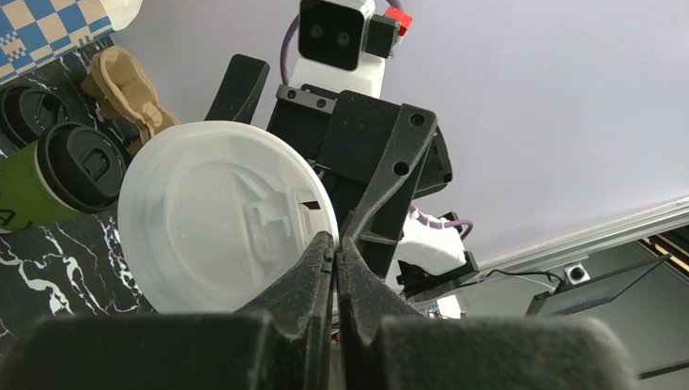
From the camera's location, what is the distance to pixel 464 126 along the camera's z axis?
30.02 inches

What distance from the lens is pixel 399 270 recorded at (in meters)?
0.584

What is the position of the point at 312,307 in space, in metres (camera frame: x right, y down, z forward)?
(-0.006, 0.022, 0.079)

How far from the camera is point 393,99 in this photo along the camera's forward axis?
744mm

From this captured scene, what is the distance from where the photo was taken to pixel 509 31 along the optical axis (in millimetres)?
700

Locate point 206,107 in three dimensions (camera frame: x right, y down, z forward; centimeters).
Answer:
(-26.2, -16.6, 76.5)

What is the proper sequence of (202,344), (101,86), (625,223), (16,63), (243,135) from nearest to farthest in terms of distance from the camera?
(202,344) < (243,135) < (16,63) < (101,86) < (625,223)

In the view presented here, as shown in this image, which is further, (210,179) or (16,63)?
(16,63)

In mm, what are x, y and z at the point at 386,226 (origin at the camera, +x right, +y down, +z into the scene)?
(23, 18, 226)

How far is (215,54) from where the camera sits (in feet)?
2.391

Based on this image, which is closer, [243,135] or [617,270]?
[243,135]

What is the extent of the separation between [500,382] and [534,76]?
803mm

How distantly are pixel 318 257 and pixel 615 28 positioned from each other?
811 mm

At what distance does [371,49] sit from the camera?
0.251 m

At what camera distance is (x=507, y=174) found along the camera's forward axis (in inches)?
31.39

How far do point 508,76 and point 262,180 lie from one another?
696 mm

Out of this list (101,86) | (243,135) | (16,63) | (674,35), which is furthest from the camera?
(674,35)

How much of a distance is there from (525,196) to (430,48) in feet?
1.155

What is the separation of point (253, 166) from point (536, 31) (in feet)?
2.352

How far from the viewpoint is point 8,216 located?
36.1 centimetres

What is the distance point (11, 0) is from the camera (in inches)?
7.67

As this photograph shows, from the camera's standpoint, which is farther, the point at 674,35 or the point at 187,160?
the point at 674,35

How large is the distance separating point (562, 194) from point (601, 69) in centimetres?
24.1
